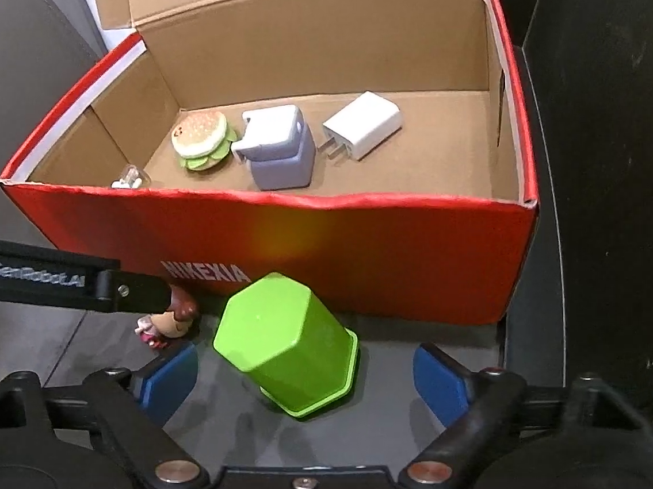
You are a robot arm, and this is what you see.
If a ripple spread out evenly in all directions from the camera, which object would it pass second, the green hexagonal cup or the grey-blue block toy?
The grey-blue block toy
After the wrist spins the camera 360 degrees about its viewing axis, where does the toy burger appear, left or right?
Left
If the gripper traveled in a straight line from the camera to each object, which trip would be longer, the white charger or the green hexagonal cup?
The white charger
If the camera image were flipped horizontally, on which side of the white charger would the toy burger appear, left or right?
Right
If the picture were flipped upside down, would the green hexagonal cup be above the toy burger?
Yes
